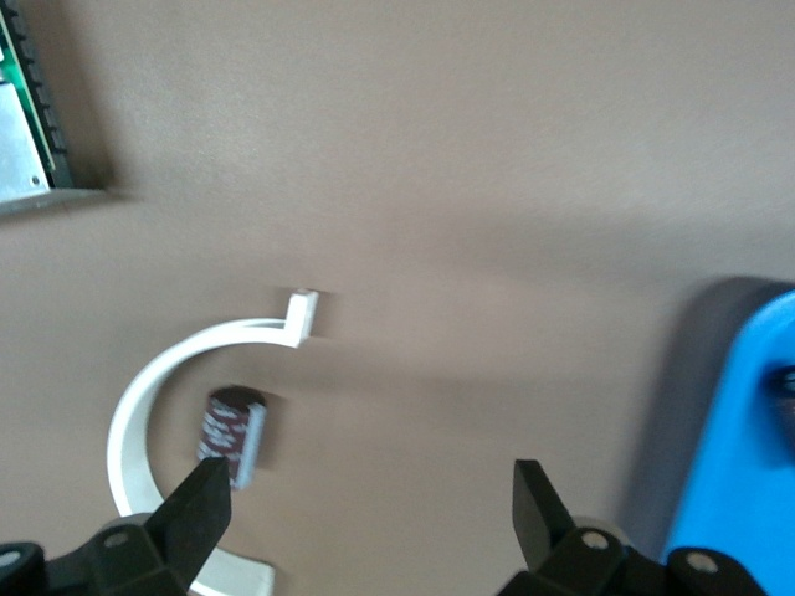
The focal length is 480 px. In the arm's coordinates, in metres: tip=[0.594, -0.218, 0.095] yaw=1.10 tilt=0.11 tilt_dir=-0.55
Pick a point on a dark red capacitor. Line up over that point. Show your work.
Dark red capacitor: pixel (232, 435)
Spot straight below the gripper: (383, 382)
Gap right in the image ~ -0.075 m
Gap up in the image ~ -0.016 m
Image right, in the arm's axes = (cos(yaw), sin(yaw)) = (cos(1.10), sin(1.10)) = (0.454, 0.891)
Image up, in the arm's axes = (-sin(yaw), cos(yaw)) = (-0.891, 0.454)
Move = gap right * image right + gap up * image up = -0.075 * (0.454, 0.891) + (-0.016) * (-0.891, 0.454) = (-0.020, -0.074) m
New position = tip + move = (0.594, -0.218) + (-0.020, -0.074) = (0.574, -0.292) m
Distance to move = sqrt((-0.020)**2 + (-0.074)**2) = 0.077 m
Lined up already (within 0.02 m)? 0.077 >= 0.02, so no
